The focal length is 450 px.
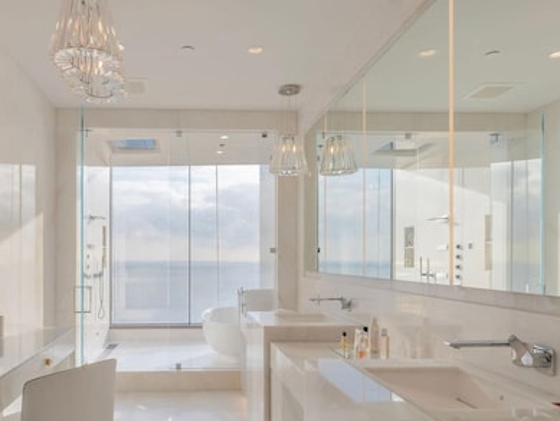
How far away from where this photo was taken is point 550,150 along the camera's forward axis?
136 cm

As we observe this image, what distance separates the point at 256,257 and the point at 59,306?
1953 millimetres

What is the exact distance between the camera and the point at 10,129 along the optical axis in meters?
2.95

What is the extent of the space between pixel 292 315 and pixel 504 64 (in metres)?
2.12

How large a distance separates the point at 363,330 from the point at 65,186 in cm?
305

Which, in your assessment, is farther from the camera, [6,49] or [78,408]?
[6,49]

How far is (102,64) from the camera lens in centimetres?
196

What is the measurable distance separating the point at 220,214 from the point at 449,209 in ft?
9.54

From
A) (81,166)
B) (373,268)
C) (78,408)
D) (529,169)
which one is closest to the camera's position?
(529,169)

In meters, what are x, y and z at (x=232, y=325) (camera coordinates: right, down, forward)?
(-0.48, 1.14, 4.37)

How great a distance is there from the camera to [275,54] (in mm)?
3119

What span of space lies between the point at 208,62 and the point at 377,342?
2.18 m

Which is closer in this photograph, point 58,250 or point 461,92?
point 461,92

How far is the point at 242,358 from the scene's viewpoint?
3.81 meters

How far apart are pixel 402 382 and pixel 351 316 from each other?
1232mm

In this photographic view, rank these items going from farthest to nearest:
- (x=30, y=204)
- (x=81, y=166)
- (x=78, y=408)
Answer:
(x=81, y=166) > (x=30, y=204) > (x=78, y=408)

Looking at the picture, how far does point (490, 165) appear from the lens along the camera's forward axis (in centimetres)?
163

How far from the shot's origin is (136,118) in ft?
13.6

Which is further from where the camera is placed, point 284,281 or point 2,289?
point 284,281

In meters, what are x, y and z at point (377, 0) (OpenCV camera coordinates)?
(0.49, -1.07, 2.52)

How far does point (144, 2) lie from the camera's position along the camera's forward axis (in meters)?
2.40

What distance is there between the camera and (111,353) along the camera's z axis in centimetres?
427

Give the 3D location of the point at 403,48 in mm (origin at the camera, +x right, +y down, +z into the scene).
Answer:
(552, -735, 2239)
